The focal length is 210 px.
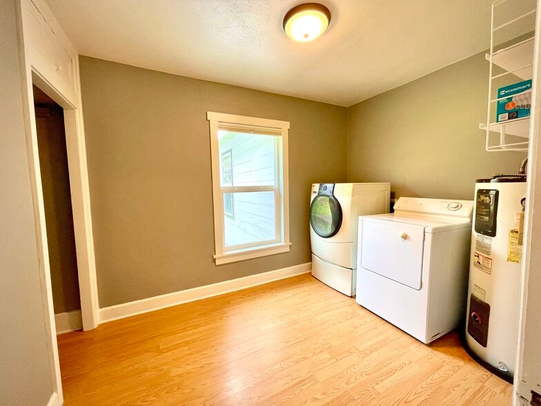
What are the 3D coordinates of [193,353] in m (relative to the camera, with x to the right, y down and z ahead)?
(-0.57, 1.12, 1.54)

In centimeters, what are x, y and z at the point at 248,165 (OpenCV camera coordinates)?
(-28, -47, 258)

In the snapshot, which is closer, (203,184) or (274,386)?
(274,386)

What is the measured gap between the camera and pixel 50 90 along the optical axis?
1314 mm

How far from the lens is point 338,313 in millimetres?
1979

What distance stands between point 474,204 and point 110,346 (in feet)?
9.62

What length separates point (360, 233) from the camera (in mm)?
2045

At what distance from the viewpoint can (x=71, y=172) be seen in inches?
65.7

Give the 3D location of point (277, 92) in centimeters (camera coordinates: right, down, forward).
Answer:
(8, -134, 251)

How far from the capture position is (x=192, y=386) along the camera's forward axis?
1282 mm

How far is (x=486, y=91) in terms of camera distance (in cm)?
174

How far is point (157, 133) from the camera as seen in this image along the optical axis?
2002mm

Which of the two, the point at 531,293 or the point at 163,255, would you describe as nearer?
the point at 531,293

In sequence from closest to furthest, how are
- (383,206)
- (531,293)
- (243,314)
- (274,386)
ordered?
(531,293) < (274,386) < (243,314) < (383,206)

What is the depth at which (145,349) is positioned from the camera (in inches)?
62.3

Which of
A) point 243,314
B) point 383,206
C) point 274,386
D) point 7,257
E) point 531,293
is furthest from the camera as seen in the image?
point 383,206

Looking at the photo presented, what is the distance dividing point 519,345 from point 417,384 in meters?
1.23

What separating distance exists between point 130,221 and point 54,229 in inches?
21.1

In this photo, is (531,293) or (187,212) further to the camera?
(187,212)

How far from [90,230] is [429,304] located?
2794 mm

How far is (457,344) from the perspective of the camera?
158 cm

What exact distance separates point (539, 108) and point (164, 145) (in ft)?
7.51

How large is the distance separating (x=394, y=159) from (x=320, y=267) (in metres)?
1.60
